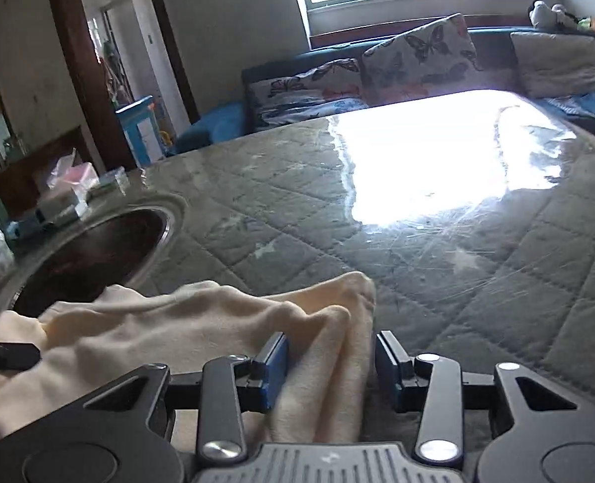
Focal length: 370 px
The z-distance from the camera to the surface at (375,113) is 554 mm.
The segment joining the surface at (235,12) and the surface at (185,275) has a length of 2124 mm.
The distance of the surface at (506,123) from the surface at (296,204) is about 292 mm.
